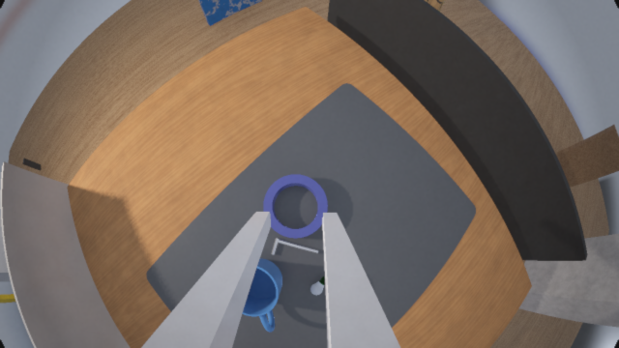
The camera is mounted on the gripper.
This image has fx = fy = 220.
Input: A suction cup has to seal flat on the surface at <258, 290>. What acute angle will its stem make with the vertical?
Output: around 0°
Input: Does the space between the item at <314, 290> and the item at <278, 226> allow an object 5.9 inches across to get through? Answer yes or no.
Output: no
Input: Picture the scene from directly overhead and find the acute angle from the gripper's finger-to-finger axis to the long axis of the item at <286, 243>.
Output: around 15°
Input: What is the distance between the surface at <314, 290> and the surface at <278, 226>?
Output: around 4.8 inches
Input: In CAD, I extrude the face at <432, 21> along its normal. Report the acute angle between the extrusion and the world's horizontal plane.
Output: around 0°
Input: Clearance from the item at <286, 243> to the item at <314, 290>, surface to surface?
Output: around 1.6 inches
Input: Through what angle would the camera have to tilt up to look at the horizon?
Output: around 76°
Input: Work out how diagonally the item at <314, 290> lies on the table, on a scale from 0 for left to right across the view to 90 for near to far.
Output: around 53°
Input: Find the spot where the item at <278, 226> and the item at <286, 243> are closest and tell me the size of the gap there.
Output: around 0.3 inches
